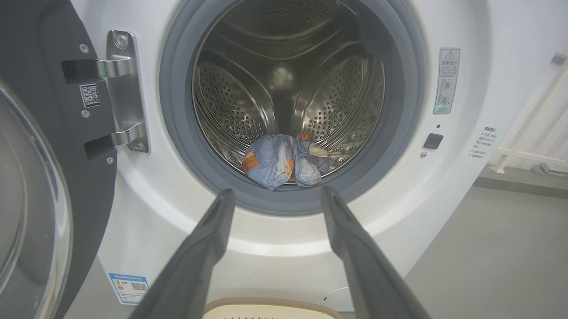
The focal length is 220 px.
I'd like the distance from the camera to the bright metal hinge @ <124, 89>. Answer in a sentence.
That's 234 mm.
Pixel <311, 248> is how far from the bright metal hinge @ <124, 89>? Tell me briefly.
Roughly 361 mm in a straight line.
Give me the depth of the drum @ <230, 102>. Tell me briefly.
Roughly 606 mm from the viewpoint.
